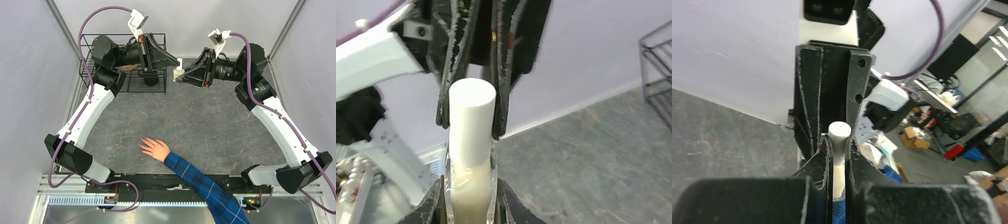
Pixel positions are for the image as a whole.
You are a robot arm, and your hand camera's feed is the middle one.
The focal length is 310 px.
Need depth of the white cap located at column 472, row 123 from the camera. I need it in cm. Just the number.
10.5

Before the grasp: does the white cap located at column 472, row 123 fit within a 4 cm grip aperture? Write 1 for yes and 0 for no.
1

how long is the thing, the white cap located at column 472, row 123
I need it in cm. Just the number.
3.4

